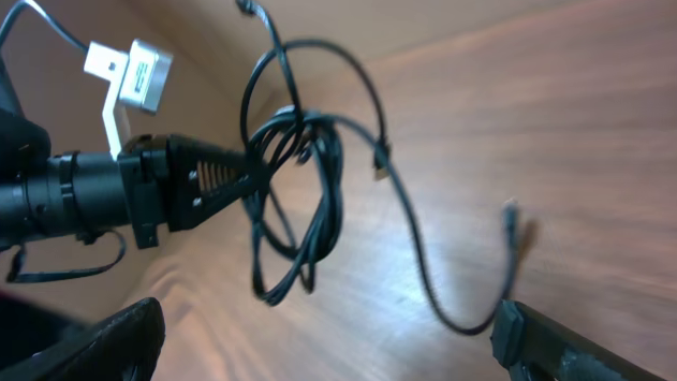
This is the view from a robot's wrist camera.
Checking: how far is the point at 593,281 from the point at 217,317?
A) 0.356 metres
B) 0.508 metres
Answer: B
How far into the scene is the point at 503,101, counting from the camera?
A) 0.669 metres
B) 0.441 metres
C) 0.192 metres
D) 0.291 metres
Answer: B
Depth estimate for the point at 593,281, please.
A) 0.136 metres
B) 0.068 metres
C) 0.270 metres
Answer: C
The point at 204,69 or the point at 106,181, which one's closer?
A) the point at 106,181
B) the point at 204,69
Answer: A
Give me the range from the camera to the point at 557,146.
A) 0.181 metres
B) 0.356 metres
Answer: B
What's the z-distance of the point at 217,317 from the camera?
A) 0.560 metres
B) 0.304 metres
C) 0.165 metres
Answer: A
